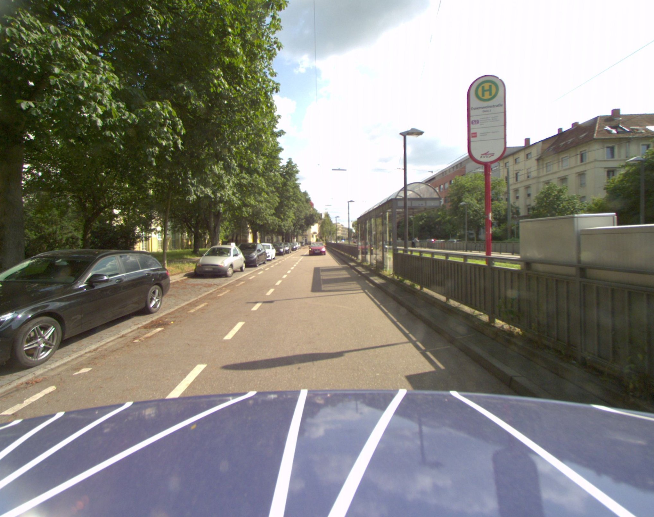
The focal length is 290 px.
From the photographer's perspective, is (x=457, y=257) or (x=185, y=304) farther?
(x=457, y=257)

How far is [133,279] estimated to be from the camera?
5.82m

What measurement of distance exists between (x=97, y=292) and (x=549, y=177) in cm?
6445

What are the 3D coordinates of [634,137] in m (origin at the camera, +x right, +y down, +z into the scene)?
(42.71, -16.93, 43.67)

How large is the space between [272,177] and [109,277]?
1710 cm

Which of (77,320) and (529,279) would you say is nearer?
(529,279)

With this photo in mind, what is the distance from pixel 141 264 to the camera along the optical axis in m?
6.30

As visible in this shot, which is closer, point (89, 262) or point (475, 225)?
point (89, 262)

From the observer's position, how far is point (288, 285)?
1132 cm

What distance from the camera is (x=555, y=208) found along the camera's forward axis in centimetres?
2805

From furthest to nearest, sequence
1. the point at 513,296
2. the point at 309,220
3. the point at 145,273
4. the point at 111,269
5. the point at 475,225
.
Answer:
the point at 309,220 > the point at 475,225 > the point at 145,273 > the point at 111,269 > the point at 513,296

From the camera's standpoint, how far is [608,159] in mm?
43745

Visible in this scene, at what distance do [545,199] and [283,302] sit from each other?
30.5 m

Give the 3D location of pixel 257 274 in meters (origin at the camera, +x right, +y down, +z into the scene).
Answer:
(-3.77, 0.84, 15.18)

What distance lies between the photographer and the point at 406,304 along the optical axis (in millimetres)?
7033

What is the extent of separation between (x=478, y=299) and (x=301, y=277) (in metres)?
9.34

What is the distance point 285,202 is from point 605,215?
31.6 m

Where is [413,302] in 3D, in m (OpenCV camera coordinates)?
(2.01, 1.03, 7.20)

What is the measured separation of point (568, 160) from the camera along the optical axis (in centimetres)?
4865

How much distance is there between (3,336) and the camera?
316 centimetres

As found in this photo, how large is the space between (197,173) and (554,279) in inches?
425

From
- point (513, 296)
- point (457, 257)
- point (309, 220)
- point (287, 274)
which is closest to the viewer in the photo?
point (513, 296)

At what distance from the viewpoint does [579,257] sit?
2981mm
